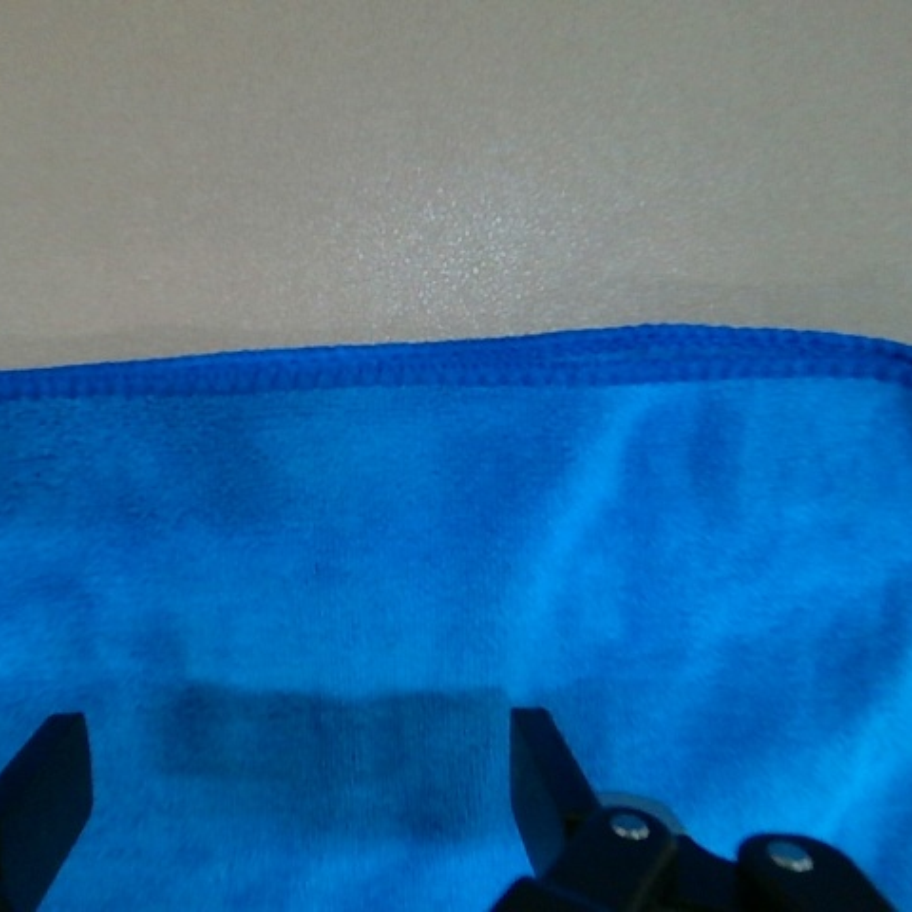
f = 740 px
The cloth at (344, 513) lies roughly 5 cm from the fingertips.
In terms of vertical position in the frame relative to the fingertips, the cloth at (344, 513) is further up.
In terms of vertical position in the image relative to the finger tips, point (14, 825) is further down.
